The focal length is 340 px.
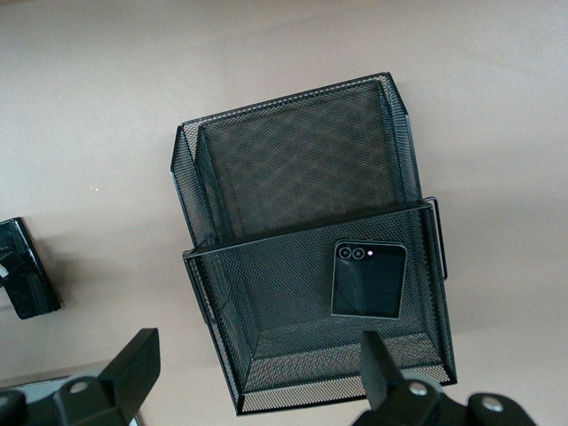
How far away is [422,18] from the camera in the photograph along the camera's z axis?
16.44 inches

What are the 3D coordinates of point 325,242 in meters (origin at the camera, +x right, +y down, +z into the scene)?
(0.041, 0.029, 0.359)

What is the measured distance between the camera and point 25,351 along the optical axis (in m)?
0.576

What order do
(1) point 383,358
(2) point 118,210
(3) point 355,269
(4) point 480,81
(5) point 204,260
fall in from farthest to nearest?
(2) point 118,210, (4) point 480,81, (5) point 204,260, (3) point 355,269, (1) point 383,358

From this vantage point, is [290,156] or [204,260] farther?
[290,156]

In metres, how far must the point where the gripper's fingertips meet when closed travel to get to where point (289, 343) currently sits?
0.354

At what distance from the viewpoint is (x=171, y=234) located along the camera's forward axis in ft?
1.662

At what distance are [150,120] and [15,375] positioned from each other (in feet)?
1.669

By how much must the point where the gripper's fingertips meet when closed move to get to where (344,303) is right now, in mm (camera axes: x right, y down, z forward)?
(72, 33, 195)

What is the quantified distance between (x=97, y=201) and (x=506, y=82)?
579mm

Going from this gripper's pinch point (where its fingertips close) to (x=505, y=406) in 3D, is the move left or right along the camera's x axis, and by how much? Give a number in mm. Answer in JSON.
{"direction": "right", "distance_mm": 71}

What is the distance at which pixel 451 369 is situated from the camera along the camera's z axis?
1.191 feet

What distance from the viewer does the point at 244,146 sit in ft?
1.532

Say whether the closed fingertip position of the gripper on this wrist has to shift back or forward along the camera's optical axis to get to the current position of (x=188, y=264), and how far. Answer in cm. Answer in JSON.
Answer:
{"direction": "forward", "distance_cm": 18.8}

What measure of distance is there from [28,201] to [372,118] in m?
0.515

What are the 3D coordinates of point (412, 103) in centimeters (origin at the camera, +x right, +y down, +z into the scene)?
(16.2, -14.3, 44.0)

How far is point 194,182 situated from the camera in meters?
0.402

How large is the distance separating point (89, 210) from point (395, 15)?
0.499m

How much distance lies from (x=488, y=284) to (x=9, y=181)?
71.8cm

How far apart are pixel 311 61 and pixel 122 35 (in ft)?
0.821

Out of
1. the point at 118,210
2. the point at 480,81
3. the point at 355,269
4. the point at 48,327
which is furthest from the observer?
the point at 48,327

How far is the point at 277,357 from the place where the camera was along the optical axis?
47.0 centimetres

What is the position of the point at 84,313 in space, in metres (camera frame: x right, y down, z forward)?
(-0.326, 0.161, 0.550)

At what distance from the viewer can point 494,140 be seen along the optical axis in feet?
1.452

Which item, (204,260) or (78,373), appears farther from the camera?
(78,373)

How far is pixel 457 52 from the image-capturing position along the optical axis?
0.423 m

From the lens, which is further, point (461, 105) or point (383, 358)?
point (461, 105)
